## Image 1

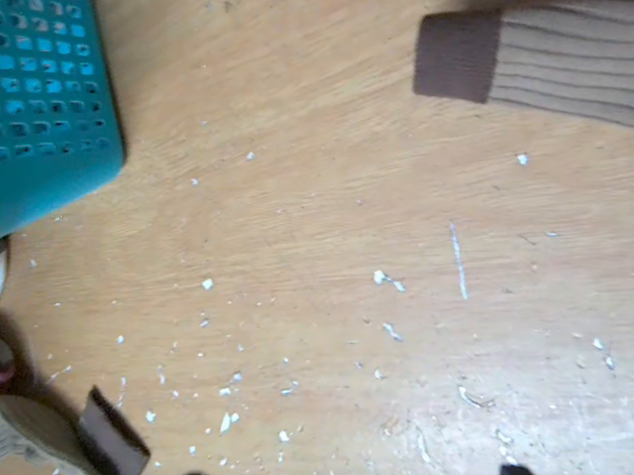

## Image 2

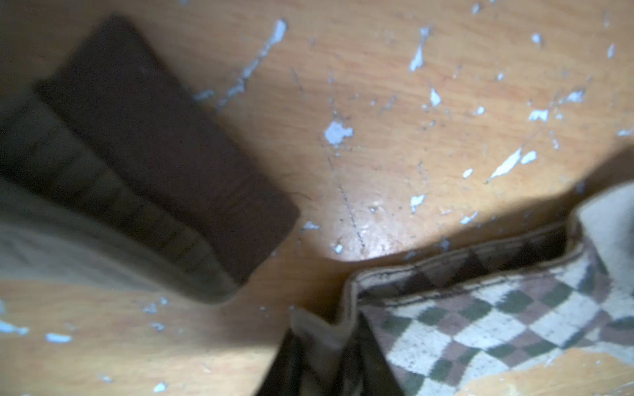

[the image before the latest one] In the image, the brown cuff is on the right.
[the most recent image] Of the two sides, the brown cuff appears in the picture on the left.
